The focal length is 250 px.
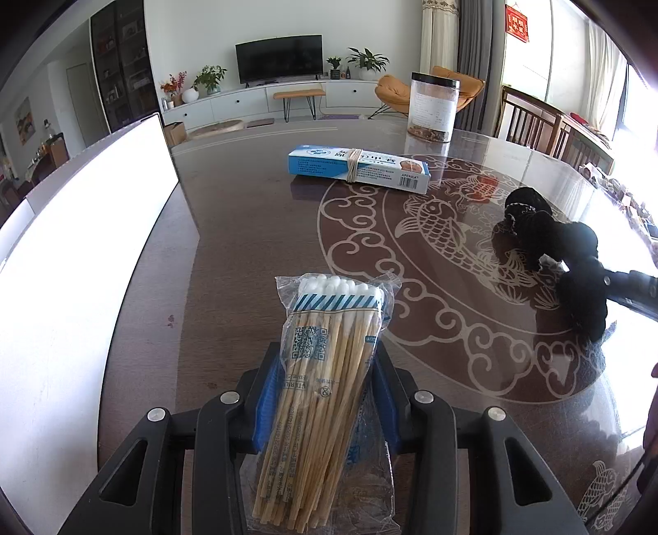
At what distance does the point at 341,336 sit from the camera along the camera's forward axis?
4.15 inches

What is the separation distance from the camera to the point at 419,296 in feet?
0.495

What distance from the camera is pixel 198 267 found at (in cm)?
17.1

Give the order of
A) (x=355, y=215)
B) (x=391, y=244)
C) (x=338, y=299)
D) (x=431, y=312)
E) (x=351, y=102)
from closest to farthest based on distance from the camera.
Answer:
1. (x=338, y=299)
2. (x=431, y=312)
3. (x=391, y=244)
4. (x=355, y=215)
5. (x=351, y=102)

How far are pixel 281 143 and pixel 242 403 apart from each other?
361 millimetres

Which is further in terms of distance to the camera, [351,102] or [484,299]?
[351,102]

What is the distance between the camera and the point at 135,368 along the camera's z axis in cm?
12.0

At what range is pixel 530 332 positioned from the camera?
0.128 meters

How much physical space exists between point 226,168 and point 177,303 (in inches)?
8.20

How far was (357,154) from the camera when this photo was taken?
8.99 inches

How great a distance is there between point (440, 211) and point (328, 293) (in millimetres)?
157

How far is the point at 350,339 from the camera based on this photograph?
10.5 cm

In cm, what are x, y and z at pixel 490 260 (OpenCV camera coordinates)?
(13.4, -1.9, 17.0)

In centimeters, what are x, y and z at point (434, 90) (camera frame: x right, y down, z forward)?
(17.7, -30.7, 28.3)

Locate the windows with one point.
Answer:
(641, 136)

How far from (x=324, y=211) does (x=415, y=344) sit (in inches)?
5.20

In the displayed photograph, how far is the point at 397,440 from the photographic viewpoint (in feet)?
0.199

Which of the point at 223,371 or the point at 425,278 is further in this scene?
the point at 425,278
